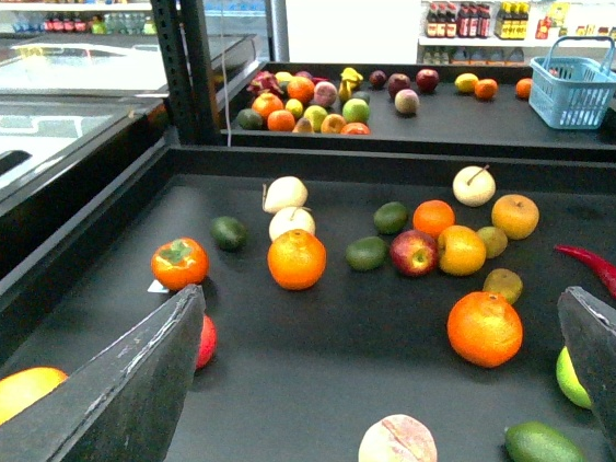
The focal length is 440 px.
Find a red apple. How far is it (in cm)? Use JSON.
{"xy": [415, 252], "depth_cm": 73.9}
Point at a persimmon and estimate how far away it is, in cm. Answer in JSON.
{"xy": [181, 263], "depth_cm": 70.5}
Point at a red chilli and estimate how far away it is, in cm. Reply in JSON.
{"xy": [600, 270], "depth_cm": 75.0}
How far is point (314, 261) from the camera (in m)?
0.712
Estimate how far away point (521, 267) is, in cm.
78.1
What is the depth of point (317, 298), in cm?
72.2
